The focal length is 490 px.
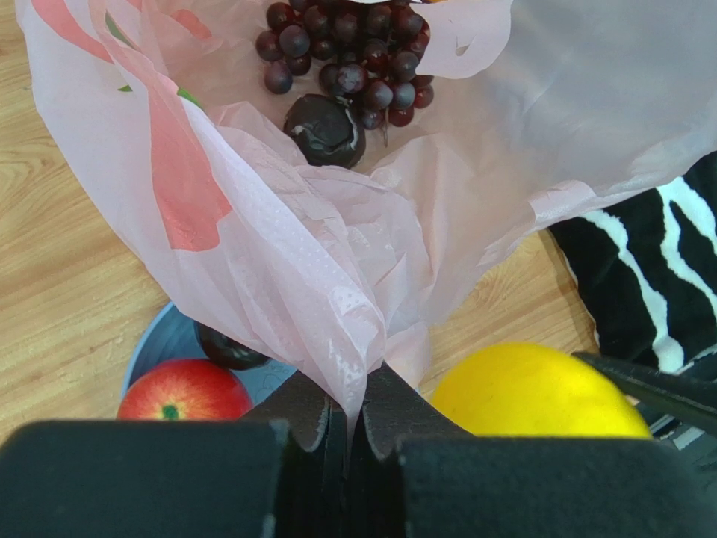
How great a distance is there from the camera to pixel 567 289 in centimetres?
42.2

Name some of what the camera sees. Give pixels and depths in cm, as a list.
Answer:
- dark plum [323,128]: 32.0 cm

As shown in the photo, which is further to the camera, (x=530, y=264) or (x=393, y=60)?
(x=530, y=264)

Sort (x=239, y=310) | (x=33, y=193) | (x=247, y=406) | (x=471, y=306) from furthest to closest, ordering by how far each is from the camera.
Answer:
(x=471, y=306) → (x=33, y=193) → (x=247, y=406) → (x=239, y=310)

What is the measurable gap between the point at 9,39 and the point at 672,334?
0.546 m

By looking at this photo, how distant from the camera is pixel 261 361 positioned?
30.2 cm

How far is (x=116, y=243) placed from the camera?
1.076 feet

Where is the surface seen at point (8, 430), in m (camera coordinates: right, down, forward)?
(-0.225, 0.104, 0.304)

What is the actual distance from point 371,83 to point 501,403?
0.245 meters

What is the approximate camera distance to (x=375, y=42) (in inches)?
13.14

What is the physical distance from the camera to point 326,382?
94 mm

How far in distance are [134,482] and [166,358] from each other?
1.040 feet

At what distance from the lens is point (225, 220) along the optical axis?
0.114 meters

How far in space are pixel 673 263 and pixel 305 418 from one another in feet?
1.446

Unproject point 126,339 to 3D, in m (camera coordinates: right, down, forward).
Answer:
(-0.158, 0.048, 0.326)

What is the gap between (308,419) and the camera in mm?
77

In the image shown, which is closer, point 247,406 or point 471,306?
point 247,406

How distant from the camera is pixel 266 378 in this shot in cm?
34.5
